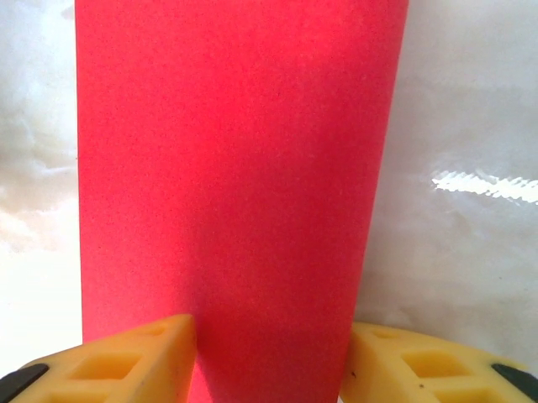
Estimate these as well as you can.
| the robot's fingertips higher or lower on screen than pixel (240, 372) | higher |
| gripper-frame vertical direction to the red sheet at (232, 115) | up |
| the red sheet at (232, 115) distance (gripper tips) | 5.9 centimeters |
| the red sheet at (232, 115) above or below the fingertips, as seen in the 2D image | above |
